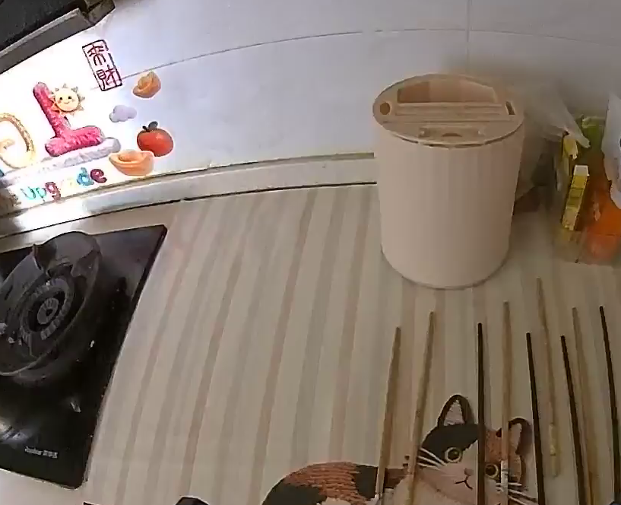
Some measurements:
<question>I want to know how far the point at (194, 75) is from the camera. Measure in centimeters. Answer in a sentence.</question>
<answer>From the lens, the point at (194, 75) is about 48.5cm away.</answer>
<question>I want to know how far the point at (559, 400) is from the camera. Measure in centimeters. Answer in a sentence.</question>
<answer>The range from the camera to the point at (559, 400) is 32.6cm.</answer>
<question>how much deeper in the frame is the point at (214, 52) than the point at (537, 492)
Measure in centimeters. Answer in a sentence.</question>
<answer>The distance from the camera to the point at (214, 52) exceeds that to the point at (537, 492) by 17.8cm.</answer>
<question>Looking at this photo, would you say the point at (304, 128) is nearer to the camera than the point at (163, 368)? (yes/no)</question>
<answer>no</answer>
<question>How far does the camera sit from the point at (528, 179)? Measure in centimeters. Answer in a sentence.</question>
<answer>The z-distance from the camera to the point at (528, 179) is 46.7cm.</answer>
